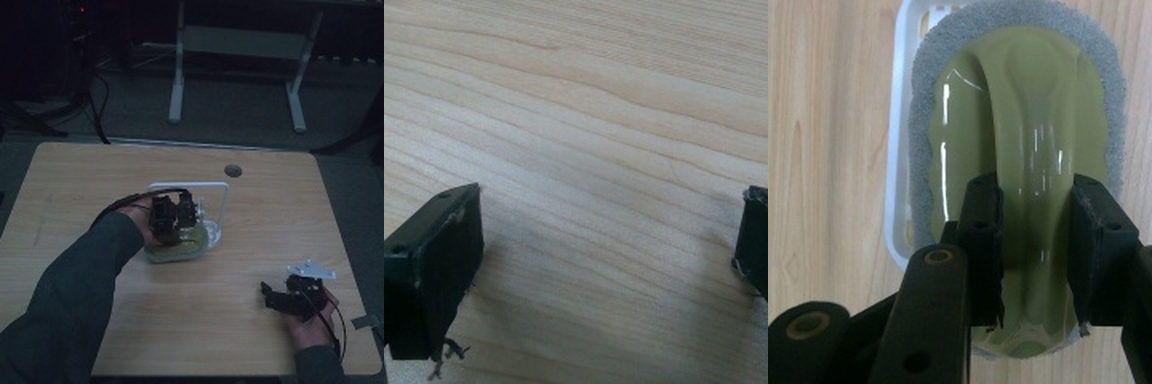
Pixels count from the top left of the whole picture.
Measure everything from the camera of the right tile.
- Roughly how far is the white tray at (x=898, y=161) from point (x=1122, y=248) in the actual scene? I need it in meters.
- 0.157 meters.
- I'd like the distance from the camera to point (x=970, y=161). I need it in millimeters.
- 117 millimeters.
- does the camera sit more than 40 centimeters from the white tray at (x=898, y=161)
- No.
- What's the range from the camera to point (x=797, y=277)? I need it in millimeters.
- 262 millimeters.
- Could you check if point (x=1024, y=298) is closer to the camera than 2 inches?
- No.
